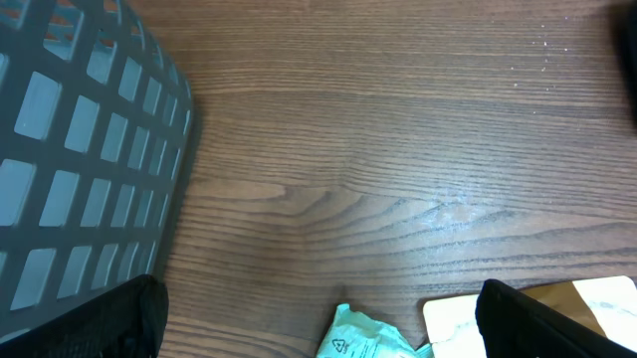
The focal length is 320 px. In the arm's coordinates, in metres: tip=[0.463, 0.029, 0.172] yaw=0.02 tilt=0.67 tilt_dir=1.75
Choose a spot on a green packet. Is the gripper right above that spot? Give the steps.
Green packet: at (361, 337)
Going straight down, the gripper lands at: (343, 263)
Error right in the picture ≈ 0.014 m
Error up in the picture ≈ -0.051 m
Picture right, in the arm's axes = (cos(yaw), sin(yaw)) = (cos(0.02), sin(0.02)) = (1.000, 0.020)
Picture up, in the arm's axes = (-sin(yaw), cos(yaw)) = (-0.020, 1.000)
Move = error right × picture right + error up × picture up = 0.014 × (1.000, 0.020) + (-0.051) × (-0.020, 1.000) = (0.015, -0.051) m
New position = tip + move = (0.463, 0.029) + (0.015, -0.051) = (0.478, -0.022) m
Length of the move = √(0.015² + (-0.051)²) = 0.053 m
Lined up (within 0.02 m)? 0.053 ≥ 0.02, so no
